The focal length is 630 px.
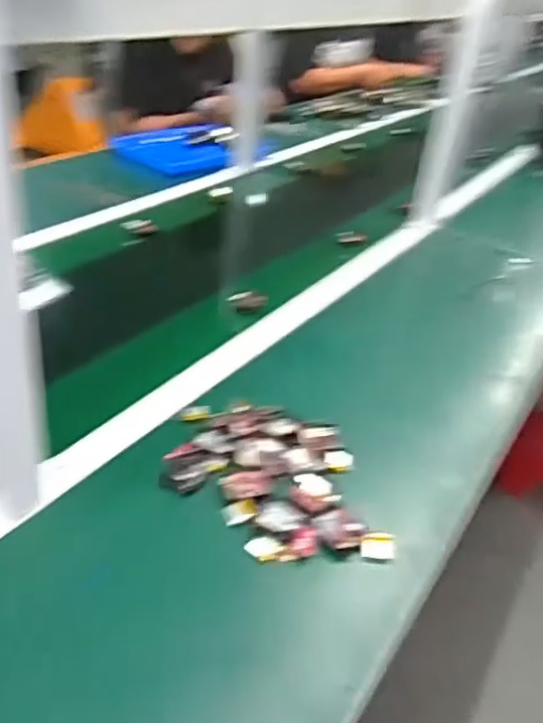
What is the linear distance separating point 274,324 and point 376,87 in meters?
1.557

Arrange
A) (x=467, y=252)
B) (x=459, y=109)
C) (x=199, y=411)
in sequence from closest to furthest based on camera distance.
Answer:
1. (x=199, y=411)
2. (x=467, y=252)
3. (x=459, y=109)

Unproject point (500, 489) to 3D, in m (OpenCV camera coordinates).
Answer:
(0.522, 0.294, 1.497)

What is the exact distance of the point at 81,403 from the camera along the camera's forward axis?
30.13 inches

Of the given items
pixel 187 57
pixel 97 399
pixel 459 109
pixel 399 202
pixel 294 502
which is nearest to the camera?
pixel 294 502

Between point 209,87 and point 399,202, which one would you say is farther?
point 209,87

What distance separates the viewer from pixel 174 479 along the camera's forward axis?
58.4 cm

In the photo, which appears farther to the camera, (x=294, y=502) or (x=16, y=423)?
(x=294, y=502)

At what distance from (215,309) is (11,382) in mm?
406

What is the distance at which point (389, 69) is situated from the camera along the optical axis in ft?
6.718

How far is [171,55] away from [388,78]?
0.778m

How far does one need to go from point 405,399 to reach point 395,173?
3.383 feet

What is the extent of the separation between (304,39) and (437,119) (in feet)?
3.915

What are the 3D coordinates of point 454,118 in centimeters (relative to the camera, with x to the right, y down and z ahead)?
(32.0, -42.8, 112.1)

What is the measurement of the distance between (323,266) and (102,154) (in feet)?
2.178

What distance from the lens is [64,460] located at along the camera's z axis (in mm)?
570

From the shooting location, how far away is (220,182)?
1258 mm

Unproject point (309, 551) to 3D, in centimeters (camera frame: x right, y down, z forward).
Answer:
(3.1, 15.8, 53.6)

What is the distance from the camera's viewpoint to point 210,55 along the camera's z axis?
1.673 meters

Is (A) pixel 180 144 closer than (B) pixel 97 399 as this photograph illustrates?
No

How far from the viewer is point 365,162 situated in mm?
1839

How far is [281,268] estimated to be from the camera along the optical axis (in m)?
1.057

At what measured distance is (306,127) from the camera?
1.785m
